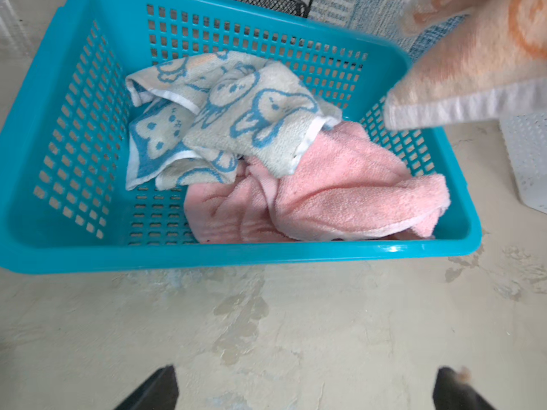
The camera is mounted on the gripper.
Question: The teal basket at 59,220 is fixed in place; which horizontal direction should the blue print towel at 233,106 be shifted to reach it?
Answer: left

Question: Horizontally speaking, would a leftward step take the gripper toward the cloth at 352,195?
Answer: no

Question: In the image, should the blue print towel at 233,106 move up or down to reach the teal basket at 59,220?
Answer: down

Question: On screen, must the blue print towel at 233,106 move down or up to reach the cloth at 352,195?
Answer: down

